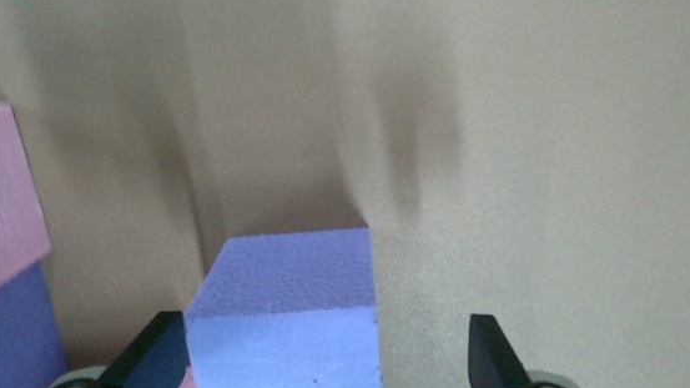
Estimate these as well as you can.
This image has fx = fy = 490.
How far left or right of the fingertips is the purple block seen at <282, 316>?
Answer: 1.1cm to the left.
In the wrist camera's image, what's the vertical gap between the purple block seen at <282, 316> and the gripper's pointing direction?
Answer: 1.9cm up.
What distance separates the purple block seen at <282, 316> from the camera?
(1) 13.9cm
(2) 28.5cm
Answer: 1
